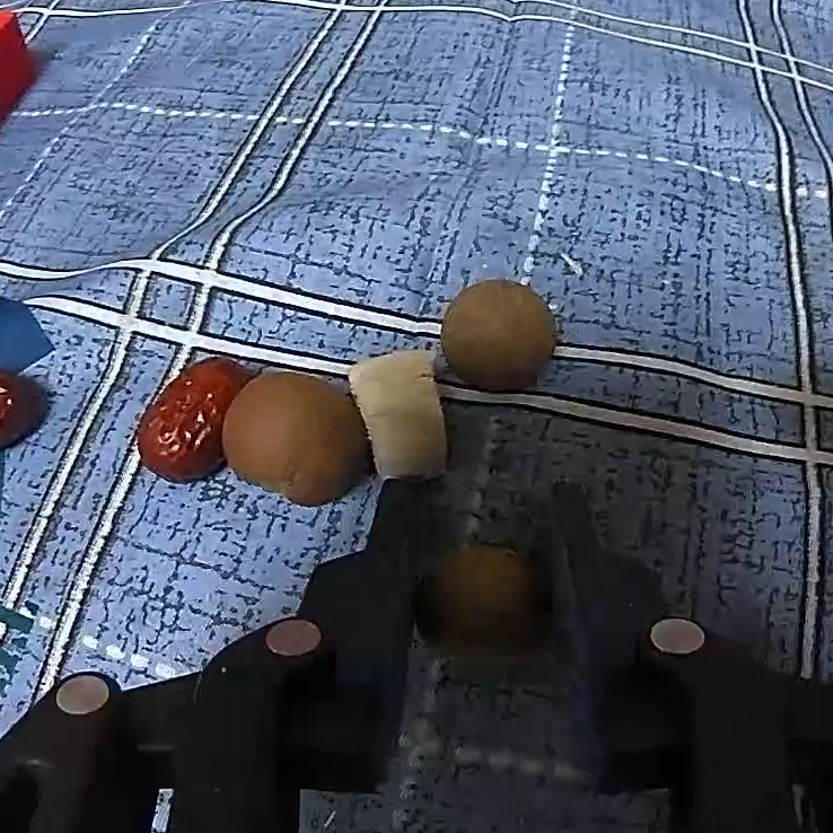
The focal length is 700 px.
(1) is the round brown fruit at (x=296, y=436) thinner than 1 centimetre across
Solution: No.
(2) For the log: distance between the round brown fruit at (x=296, y=436) and the red date at (x=183, y=421) (cm)? Number only.
Solution: 2.3
